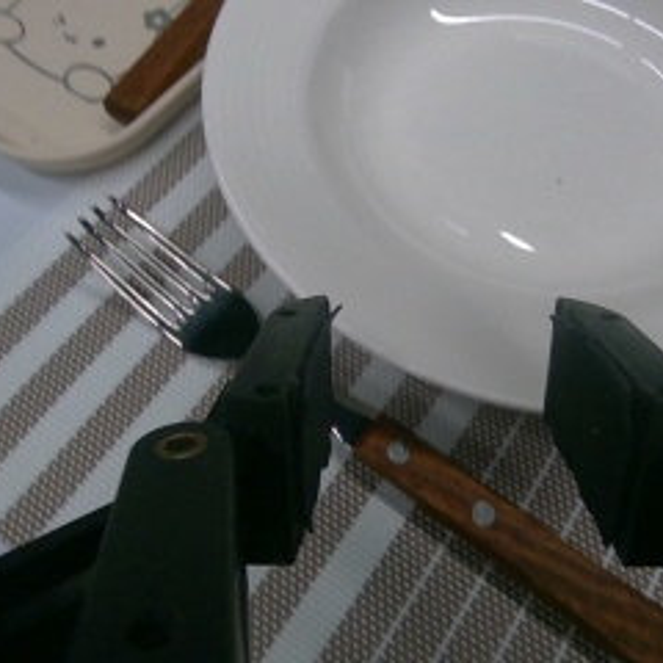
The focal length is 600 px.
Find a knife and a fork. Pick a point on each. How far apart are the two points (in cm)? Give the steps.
Knife: pixel (633, 628), depth: about 14.3 cm
Fork: pixel (203, 313), depth: about 18.2 cm
Difference in the image plane: about 13.8 cm
Depth difference = 18.2 - 14.3 = 3.9 cm
Total distance = sqrt(difference in the image plane^2 + depth difference^2) = sqrt(13.8^2 + 3.9^2) = 14.3 cm
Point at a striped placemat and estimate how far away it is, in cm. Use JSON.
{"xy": [9, 407], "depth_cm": 17.1}
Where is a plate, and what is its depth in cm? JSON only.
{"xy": [645, 158], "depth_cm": 20.1}
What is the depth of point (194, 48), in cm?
20.9
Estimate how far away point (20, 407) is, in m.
0.172
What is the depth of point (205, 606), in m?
0.050
